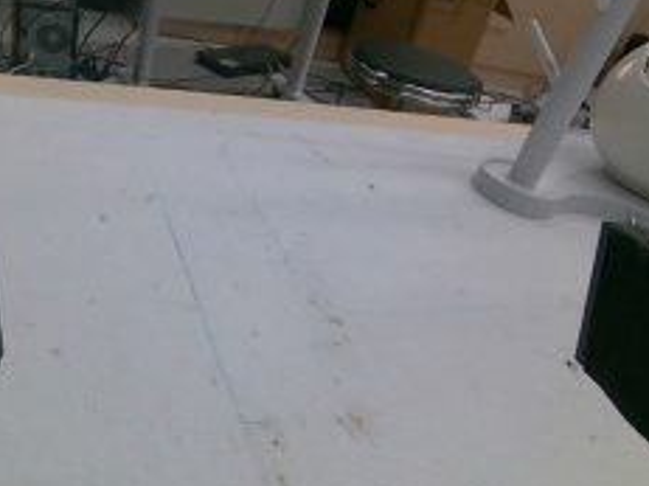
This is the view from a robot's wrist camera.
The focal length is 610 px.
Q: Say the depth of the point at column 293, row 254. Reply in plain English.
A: Estimated at 31.2cm.
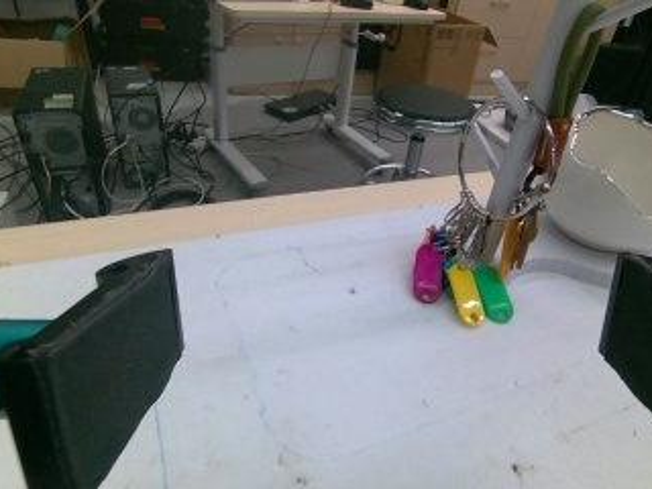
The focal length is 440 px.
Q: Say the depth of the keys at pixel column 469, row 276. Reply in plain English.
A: Estimated at 32.7cm.
